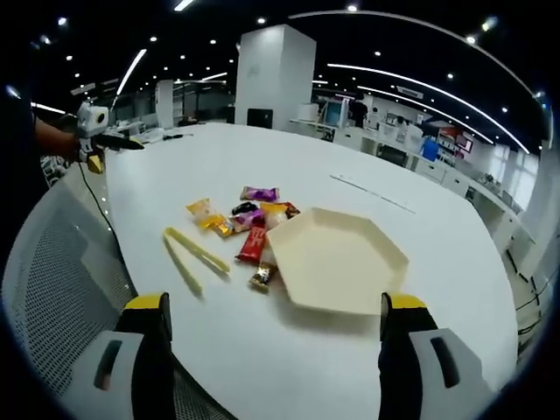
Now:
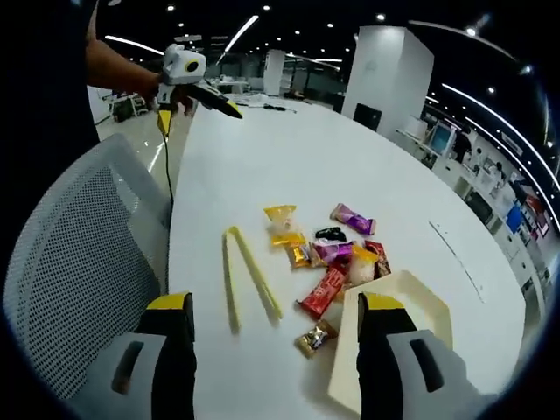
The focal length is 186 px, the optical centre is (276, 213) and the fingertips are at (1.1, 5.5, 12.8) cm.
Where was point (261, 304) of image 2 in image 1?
[210, 270]
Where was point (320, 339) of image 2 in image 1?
[267, 275]
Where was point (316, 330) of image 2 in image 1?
[260, 270]
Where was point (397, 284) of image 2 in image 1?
[314, 220]
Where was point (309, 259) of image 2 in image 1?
[233, 228]
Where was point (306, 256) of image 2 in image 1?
[230, 227]
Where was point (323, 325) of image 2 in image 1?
[264, 265]
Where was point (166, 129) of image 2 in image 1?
[100, 170]
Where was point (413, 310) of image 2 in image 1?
[338, 233]
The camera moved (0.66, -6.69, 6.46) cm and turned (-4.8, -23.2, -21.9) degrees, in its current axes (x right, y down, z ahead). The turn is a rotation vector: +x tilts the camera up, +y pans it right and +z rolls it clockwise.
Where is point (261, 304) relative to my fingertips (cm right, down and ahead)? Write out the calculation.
Same point in image 1: (210, 270)
Lens distortion: too large to triangulate
Depth ≈ 19.1 cm
Right of the camera ≈ -1.7 cm
Down from the camera ≈ 10.3 cm
Offset = (right, down, depth) - fingertips = (-1.7, 10.3, 19.1) - (1.1, 5.5, 12.8) = (-2.8, 4.8, 6.3) cm
Would the fingertips close on that exact spot? no
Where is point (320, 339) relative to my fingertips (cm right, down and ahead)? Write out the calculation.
Same point in image 1: (267, 275)
Lens distortion: too large to triangulate
Depth ≈ 15.8 cm
Right of the camera ≈ 4.7 cm
Down from the camera ≈ 13.3 cm
Offset = (right, down, depth) - fingertips = (4.7, 13.3, 15.8) - (1.1, 5.5, 12.8) = (3.6, 7.8, 3.0) cm
Would the fingertips close on that exact spot? no
